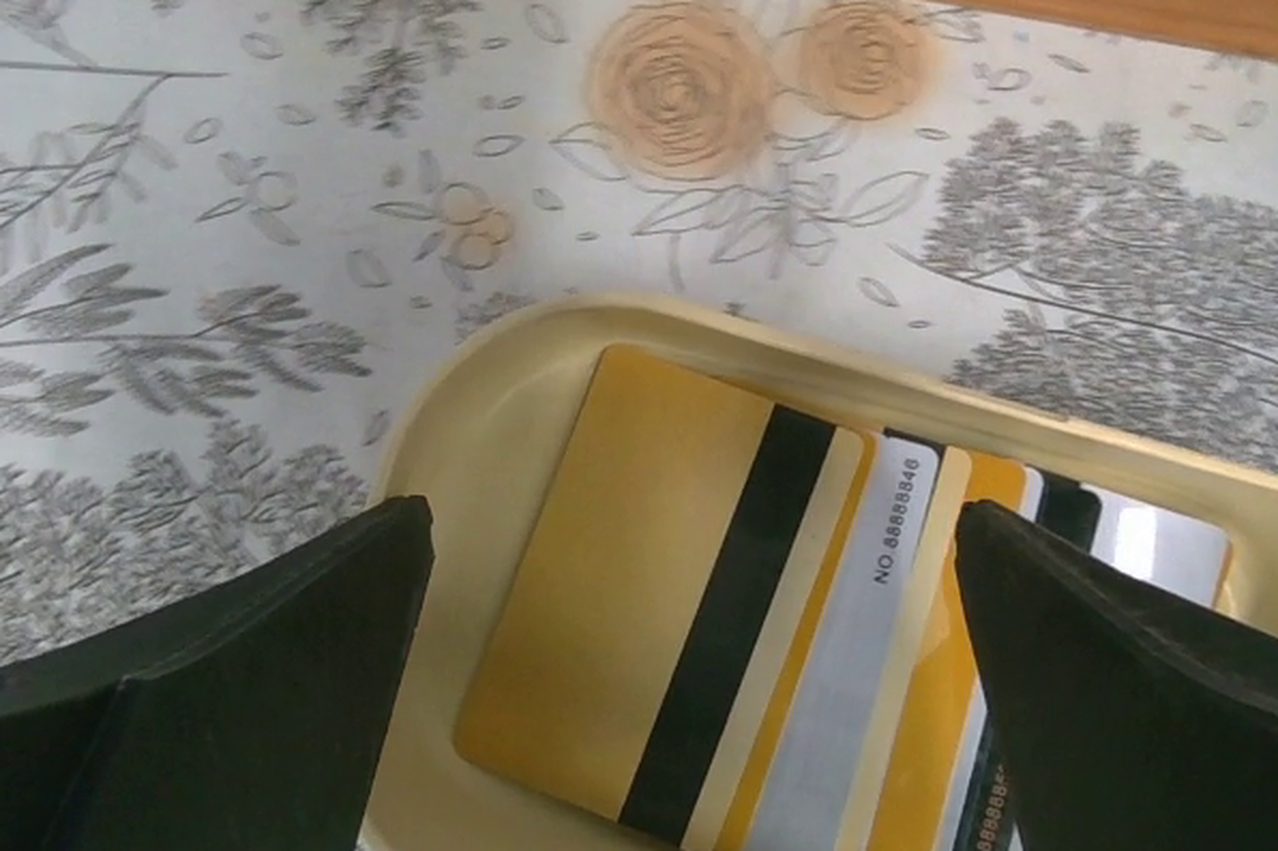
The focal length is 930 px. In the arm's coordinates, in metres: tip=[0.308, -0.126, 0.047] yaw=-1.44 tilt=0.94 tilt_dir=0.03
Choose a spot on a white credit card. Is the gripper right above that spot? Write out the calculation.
White credit card: at (800, 809)
Going straight down, the gripper lands at: (671, 506)
Offset right in the picture: about 0.024 m
Offset up in the picture: about -0.057 m
Picture right, in the arm's axes = (cos(yaw), sin(yaw)) = (cos(-1.44), sin(-1.44)) = (0.130, -0.991)
Picture up, in the arm's axes = (-sin(yaw), cos(yaw)) = (0.991, 0.130)
Move = offset right * picture right + offset up * picture up = 0.024 * (0.130, -0.991) + (-0.057) * (0.991, 0.130) = (-0.053, -0.031) m
New position = tip + move = (0.308, -0.126) + (-0.053, -0.031) = (0.255, -0.157) m
Distance to move = sqrt((-0.053)^2 + (-0.031)^2) = 0.061 m
Lined up (within 0.02 m)? 0.061 >= 0.02, so no
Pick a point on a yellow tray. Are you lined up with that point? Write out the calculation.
Yellow tray: at (479, 841)
Going straight down, the gripper lands at: (671, 506)
Offset right in the picture: about -0.035 m
Offset up in the picture: about -0.061 m
Picture right, in the arm's axes = (cos(yaw), sin(yaw)) = (cos(-1.44), sin(-1.44)) = (0.130, -0.991)
Picture up, in the arm's axes = (-sin(yaw), cos(yaw)) = (0.991, 0.130)
Move = offset right * picture right + offset up * picture up = -0.035 * (0.130, -0.991) + (-0.061) * (0.991, 0.130) = (-0.065, 0.027) m
New position = tip + move = (0.308, -0.126) + (-0.065, 0.027) = (0.243, -0.099) m
Distance to move = sqrt((-0.065)^2 + 0.027^2) = 0.070 m
Lined up (within 0.02 m)? 0.070 >= 0.02, so no
